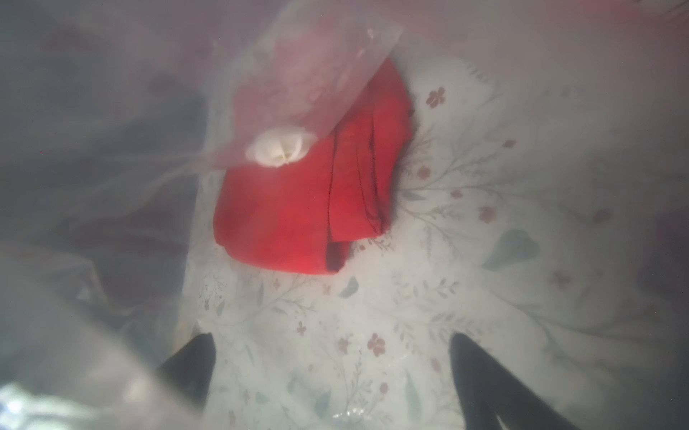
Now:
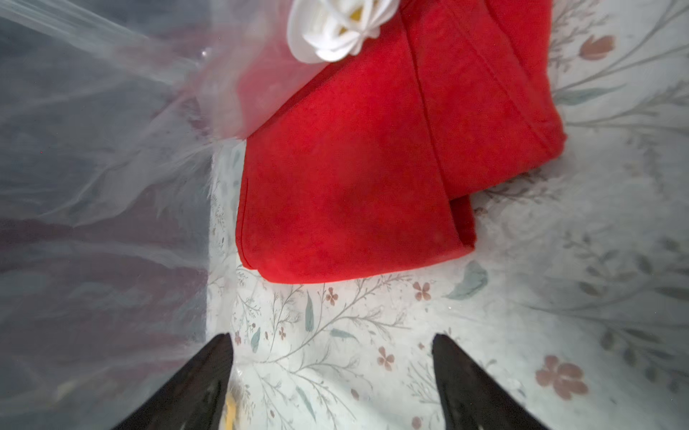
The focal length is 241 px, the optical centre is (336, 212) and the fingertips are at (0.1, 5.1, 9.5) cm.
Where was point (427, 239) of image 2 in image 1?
[314, 261]
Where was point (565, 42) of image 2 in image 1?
[414, 163]
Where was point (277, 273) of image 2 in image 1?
[239, 255]
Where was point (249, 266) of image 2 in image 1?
[221, 244]
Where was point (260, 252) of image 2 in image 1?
[229, 238]
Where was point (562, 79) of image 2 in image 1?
[409, 183]
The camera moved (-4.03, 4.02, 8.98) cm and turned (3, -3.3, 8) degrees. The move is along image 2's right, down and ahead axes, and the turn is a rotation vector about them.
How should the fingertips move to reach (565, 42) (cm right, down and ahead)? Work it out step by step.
Same point in image 1: (414, 163)
Lens distortion: small
Without the rotation = (414, 163) rotated by (-3, 3.3, -8) degrees = (422, 164)
Disparity in x = 422 − 565 = -143 px
Pixels from centre = 422 − 336 = 86 px
Depth = (focal length × move right − pixels from centre × move ahead) / disparity = (241 × (-4.03) − 86 × 8.98) / (-143) = (-971.23 − 772.28) / (-143) = -1743.51 / (-143) = 12.2 cm
Right of the camera ≈ 11.7 cm
Down from the camera ≈ -8.0 cm
Offset = (right, down, depth) − fingertips = (11.7, -8.0, 12.2) − (0.1, 5.1, 9.5) = (11.6, -13.1, 2.7) cm
Between the fingers? no
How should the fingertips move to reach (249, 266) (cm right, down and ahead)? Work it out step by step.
Same point in image 1: (221, 244)
Lens distortion: small
Without the rotation = (221, 244) rotated by (-3, 3.3, -8) degrees = (243, 271)
Disparity in x = 243 − 249 = -6 px, too small to triangulate
Estimated depth ≈ 26.2 cm
Right of the camera ≈ -9.4 cm
Down from the camera ≈ 5.5 cm
Offset = (right, down, depth) − fingertips = (-9.4, 5.5, 26.2) − (0.1, 5.1, 9.5) = (-9.5, 0.4, 16.7) cm
Between the fingers? no
